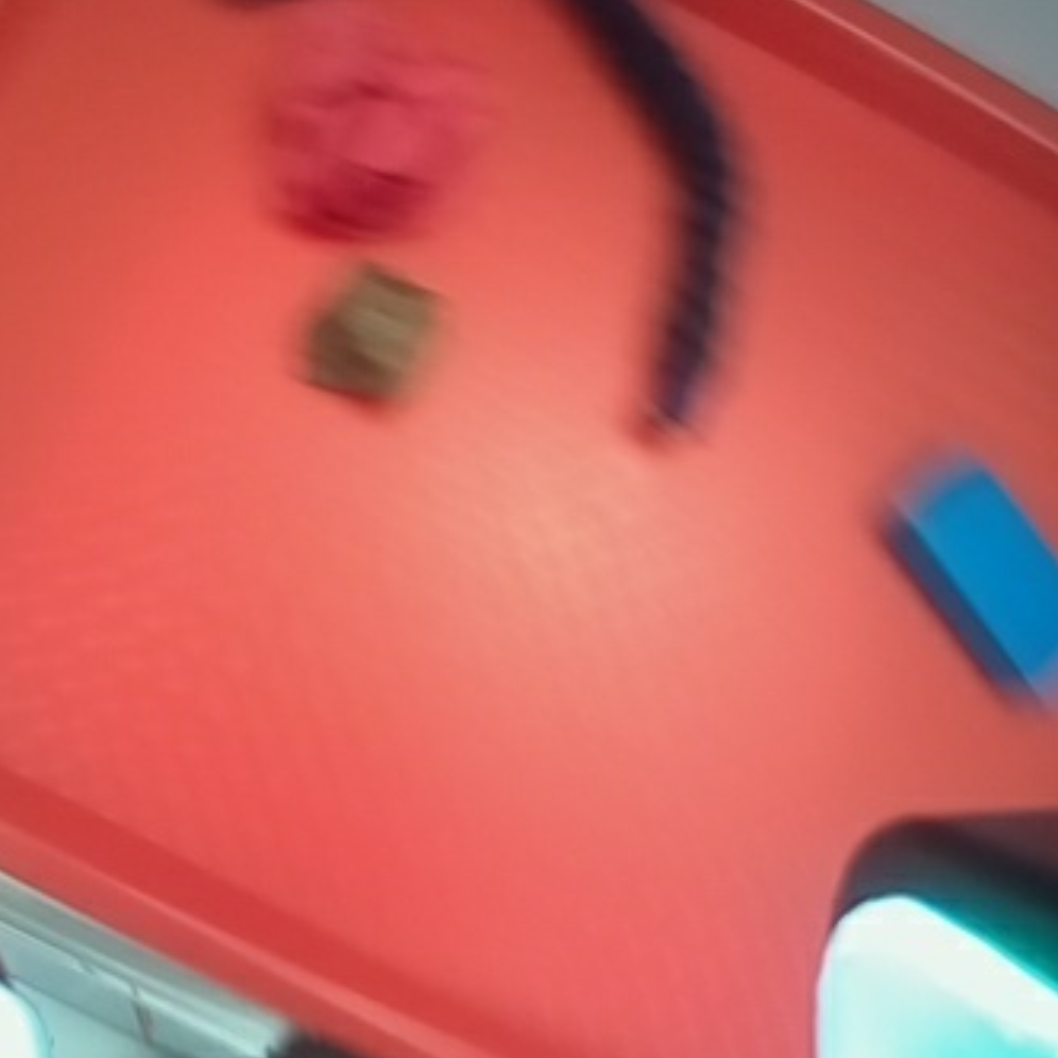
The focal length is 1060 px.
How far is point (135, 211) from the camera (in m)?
0.26
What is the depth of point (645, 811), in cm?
26.3
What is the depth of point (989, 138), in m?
0.28
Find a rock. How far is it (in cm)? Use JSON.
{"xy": [371, 333], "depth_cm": 25.4}
